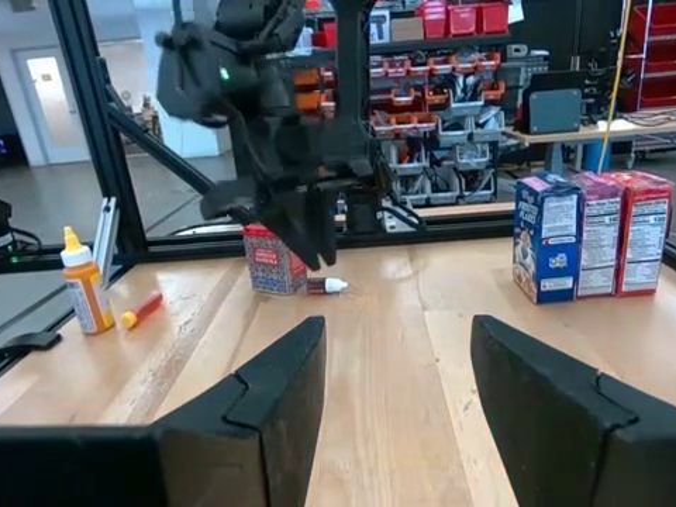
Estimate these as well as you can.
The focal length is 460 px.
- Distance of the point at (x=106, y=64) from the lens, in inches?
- About 25 in.
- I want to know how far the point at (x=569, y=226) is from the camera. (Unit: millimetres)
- About 443 mm.
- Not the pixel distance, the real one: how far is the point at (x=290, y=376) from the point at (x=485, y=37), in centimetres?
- About 229 cm.
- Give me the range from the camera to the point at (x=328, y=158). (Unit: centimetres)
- About 41 cm.
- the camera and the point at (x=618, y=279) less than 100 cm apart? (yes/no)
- Yes.
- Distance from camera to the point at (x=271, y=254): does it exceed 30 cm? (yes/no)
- Yes.
